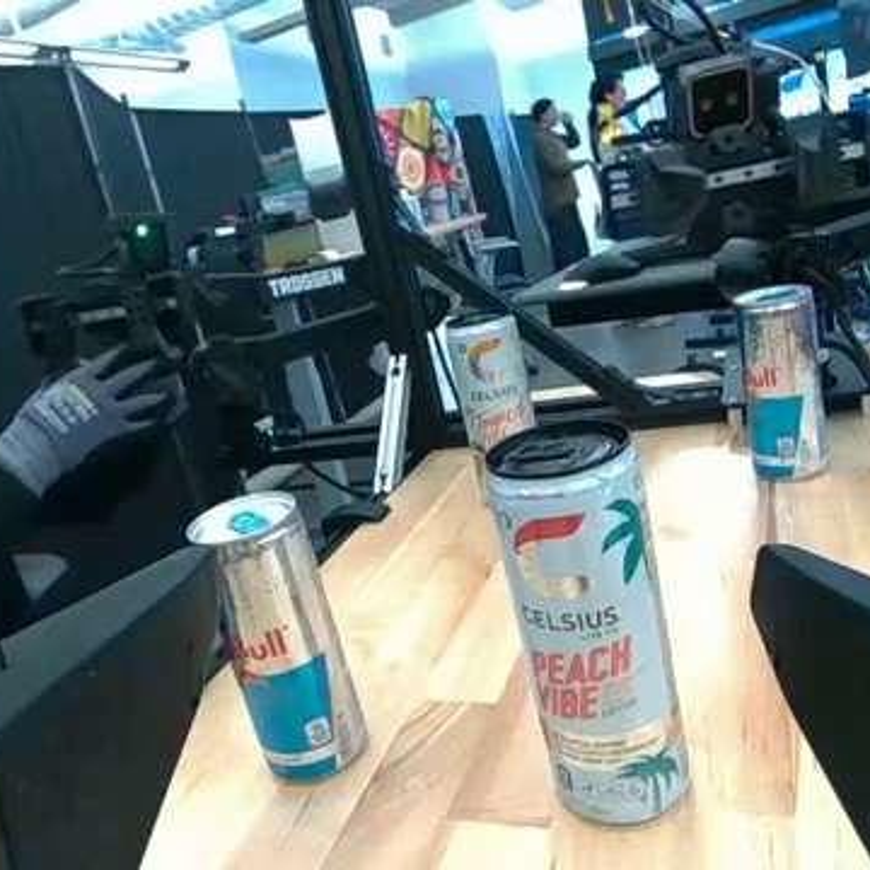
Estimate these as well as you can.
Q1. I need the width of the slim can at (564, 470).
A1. Roughly 5.4 centimetres.

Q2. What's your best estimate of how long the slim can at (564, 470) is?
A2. Roughly 16.1 centimetres.

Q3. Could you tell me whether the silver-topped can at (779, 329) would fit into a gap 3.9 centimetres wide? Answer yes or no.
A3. No.

